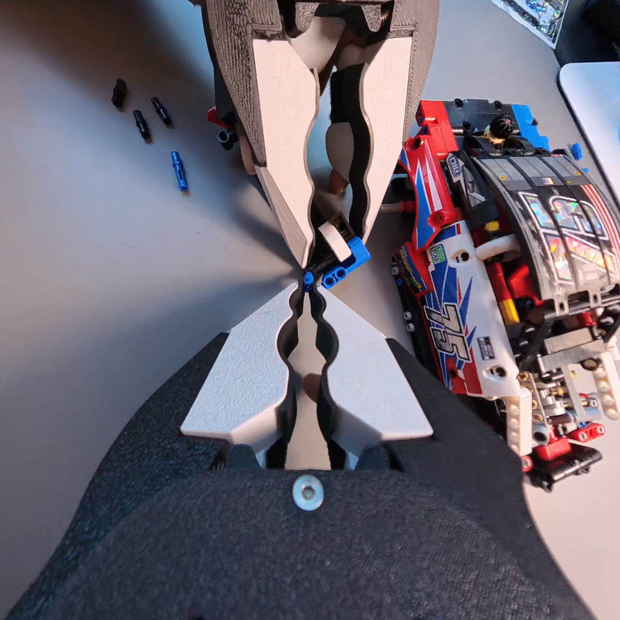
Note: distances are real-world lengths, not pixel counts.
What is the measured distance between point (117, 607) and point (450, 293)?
0.541 ft

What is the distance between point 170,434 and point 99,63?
0.759ft

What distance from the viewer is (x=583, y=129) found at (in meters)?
0.262

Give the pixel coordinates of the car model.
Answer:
(496, 288)

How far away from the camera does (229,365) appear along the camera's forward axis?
0.271ft

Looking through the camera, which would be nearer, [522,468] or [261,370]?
[261,370]

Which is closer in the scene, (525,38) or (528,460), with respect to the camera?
(528,460)

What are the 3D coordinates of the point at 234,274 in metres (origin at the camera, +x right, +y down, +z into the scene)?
(-0.046, -0.021, 0.158)

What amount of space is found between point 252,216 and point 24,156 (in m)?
0.125

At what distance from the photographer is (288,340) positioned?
10.2 centimetres

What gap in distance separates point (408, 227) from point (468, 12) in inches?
10.14

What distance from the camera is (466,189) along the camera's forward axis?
5.50 inches

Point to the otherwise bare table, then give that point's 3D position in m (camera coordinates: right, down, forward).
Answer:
(100, 302), at (-0.112, -0.004, 0.139)

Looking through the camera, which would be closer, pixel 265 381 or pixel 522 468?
pixel 265 381

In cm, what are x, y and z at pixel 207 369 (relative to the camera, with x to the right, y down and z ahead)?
(-3.2, 1.9, 8.1)

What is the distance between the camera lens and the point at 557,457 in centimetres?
15.5

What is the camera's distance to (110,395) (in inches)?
5.21

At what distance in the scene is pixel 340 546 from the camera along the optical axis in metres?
0.043

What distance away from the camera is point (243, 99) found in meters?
0.101
